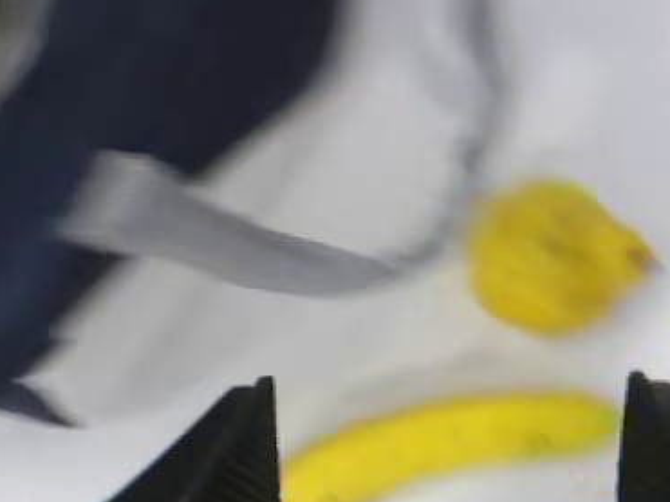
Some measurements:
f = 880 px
1. TCP to the banana at [437, 441], side/vertical/depth components?
(A) left by 0.1 cm / up by 15.8 cm / forward by 21.5 cm (B) left by 0.1 cm / down by 15.8 cm / forward by 21.5 cm
(B) left by 0.1 cm / down by 15.8 cm / forward by 21.5 cm
